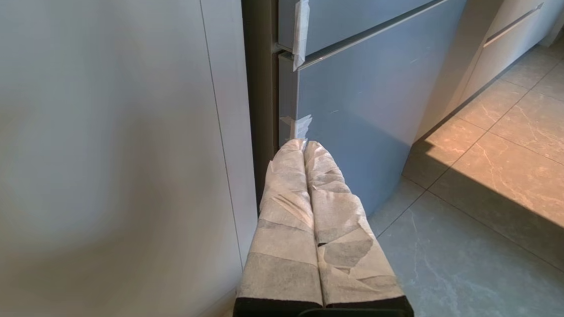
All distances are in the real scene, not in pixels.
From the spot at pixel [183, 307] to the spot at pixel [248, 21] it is 0.675 m.
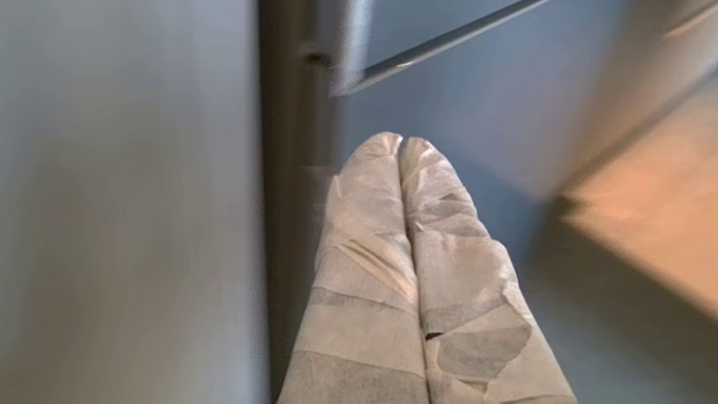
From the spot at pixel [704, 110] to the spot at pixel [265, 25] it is 1.897 m.
